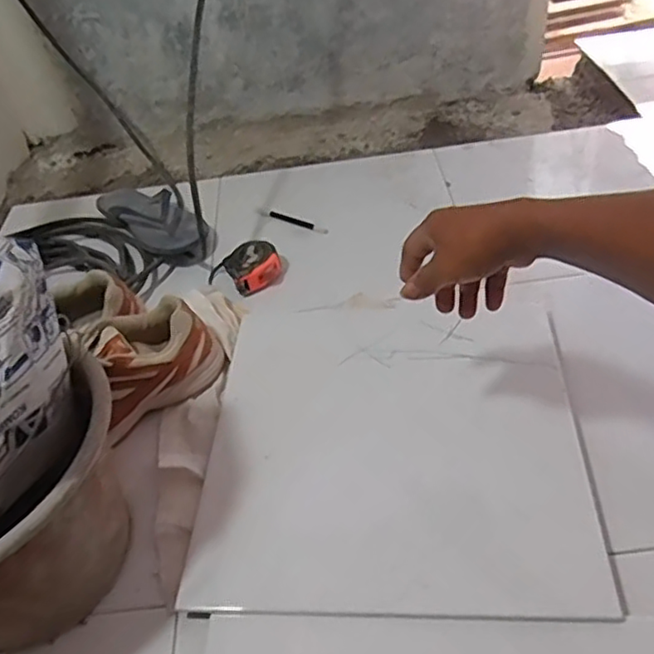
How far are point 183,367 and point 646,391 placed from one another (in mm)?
544

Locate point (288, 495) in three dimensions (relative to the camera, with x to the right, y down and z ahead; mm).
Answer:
(-41, 180, 679)

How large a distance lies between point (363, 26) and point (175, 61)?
0.40m

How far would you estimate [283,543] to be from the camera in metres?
0.64

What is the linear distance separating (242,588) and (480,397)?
333 mm

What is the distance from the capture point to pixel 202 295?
89.1cm

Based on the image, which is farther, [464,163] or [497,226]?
[464,163]

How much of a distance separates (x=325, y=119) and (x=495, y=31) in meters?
0.40

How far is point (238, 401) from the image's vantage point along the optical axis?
0.78 metres

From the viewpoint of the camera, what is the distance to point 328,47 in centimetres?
132.9

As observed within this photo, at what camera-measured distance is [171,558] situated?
0.65m

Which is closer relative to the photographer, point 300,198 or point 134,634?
point 134,634

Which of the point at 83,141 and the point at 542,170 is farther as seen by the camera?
the point at 83,141

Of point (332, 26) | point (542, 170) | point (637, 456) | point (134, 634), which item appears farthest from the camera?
point (332, 26)

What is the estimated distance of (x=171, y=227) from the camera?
3.379 feet

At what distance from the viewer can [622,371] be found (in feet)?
2.49

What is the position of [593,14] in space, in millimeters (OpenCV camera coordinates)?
(845, -990, 2021)

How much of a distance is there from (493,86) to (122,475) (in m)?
1.13

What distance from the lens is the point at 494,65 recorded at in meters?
1.37

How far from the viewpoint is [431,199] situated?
1075mm

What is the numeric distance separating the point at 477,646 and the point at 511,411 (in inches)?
10.48

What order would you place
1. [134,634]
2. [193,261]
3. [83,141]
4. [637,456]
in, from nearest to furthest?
[134,634] → [637,456] → [193,261] → [83,141]

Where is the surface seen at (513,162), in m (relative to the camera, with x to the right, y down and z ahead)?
(0.347, -0.307, 1.189)
